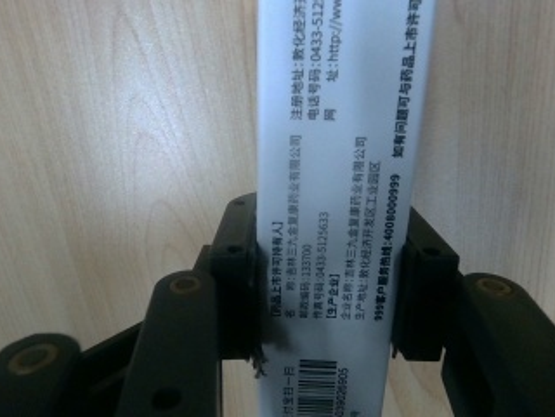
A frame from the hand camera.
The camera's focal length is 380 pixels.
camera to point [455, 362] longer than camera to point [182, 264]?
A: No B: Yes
A
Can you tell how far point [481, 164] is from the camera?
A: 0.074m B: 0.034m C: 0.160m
C
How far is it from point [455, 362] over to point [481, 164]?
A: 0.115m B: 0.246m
A
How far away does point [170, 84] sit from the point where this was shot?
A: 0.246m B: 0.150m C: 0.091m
B
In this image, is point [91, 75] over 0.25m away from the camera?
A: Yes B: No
B
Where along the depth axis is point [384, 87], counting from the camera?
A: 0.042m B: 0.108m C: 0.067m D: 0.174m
C
